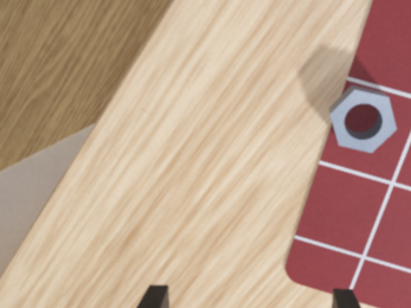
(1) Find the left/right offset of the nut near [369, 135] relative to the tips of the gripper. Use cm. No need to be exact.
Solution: right 6 centimetres
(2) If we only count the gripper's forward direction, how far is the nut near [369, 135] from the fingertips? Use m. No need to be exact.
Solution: 0.10 metres
